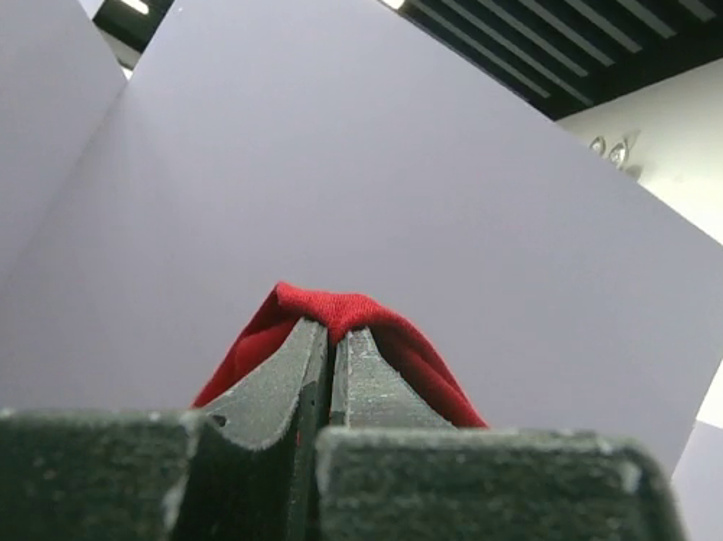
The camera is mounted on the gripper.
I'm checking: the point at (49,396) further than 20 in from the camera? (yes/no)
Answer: Yes
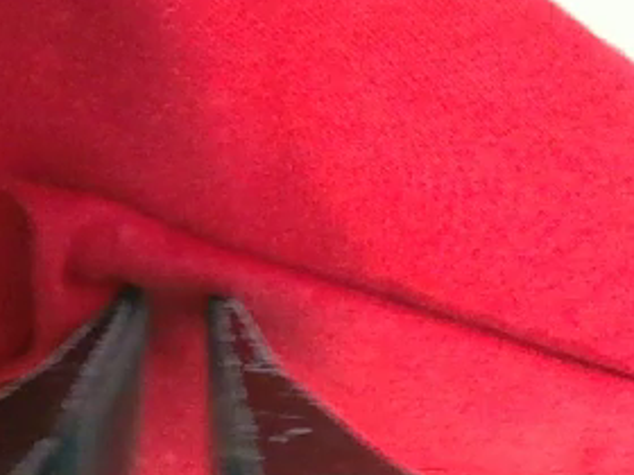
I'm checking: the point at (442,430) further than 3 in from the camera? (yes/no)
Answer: Yes
